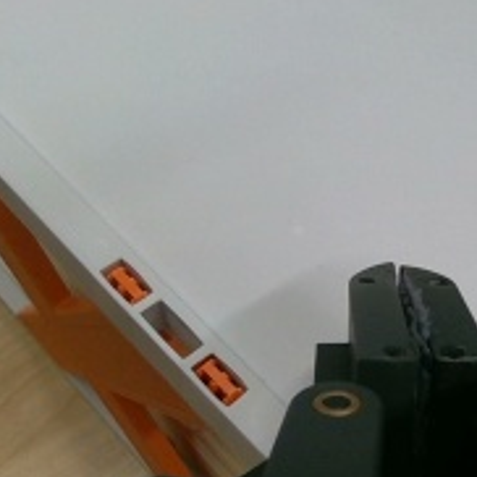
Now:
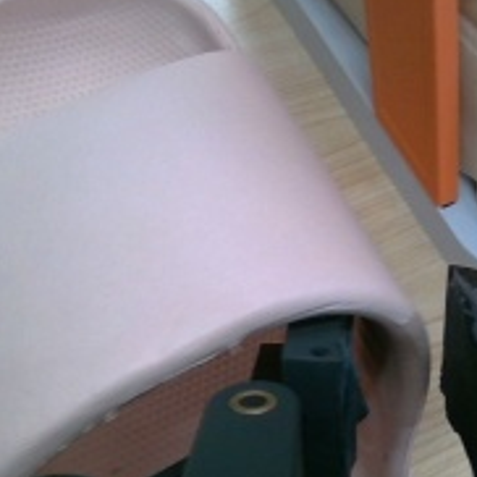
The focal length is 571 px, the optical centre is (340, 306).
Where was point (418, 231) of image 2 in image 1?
out of view
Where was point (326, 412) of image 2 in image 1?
on the gripper
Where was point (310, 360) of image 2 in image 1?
on the gripper
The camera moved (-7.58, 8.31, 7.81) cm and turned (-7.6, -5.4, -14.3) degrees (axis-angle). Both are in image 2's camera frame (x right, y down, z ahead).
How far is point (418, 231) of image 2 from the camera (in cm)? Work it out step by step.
Match in image 1: out of view, so can't triangulate
Depth by eye ≈ 17.8 cm
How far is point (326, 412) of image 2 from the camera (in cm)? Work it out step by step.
Match in image 1: it moves with the camera, so can't triangulate
Depth by eye ≈ 7.9 cm
